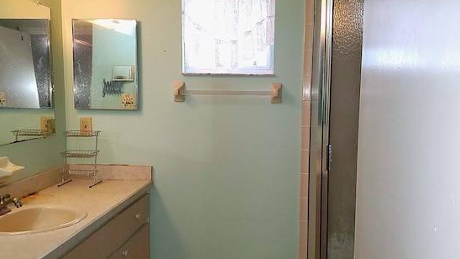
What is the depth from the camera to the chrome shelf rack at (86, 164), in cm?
268.6
